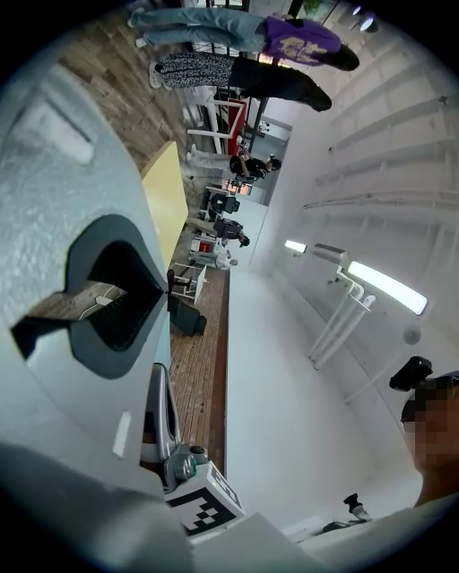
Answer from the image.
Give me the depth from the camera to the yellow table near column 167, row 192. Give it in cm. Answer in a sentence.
Looking through the camera, the yellow table near column 167, row 192 is about 55 centimeters away.
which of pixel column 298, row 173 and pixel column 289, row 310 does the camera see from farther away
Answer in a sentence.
Between pixel column 298, row 173 and pixel column 289, row 310, the more distant from the lens is pixel column 298, row 173.
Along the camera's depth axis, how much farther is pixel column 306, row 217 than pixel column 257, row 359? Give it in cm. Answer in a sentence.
Compared with pixel column 257, row 359, pixel column 306, row 217 is farther from the lens by 242 centimeters.
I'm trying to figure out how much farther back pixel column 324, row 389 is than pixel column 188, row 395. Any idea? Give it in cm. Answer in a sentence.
From the viewpoint, pixel column 324, row 389 is farther than pixel column 188, row 395 by approximately 20 centimeters.
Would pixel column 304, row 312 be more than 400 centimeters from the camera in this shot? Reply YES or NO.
NO
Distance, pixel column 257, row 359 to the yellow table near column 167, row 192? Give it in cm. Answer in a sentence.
A string stretched from pixel column 257, row 359 to the yellow table near column 167, row 192 would measure 194 centimeters.
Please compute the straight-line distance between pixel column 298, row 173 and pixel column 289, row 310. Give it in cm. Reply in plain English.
Straight-line distance, pixel column 298, row 173 to pixel column 289, row 310: 489 centimeters.
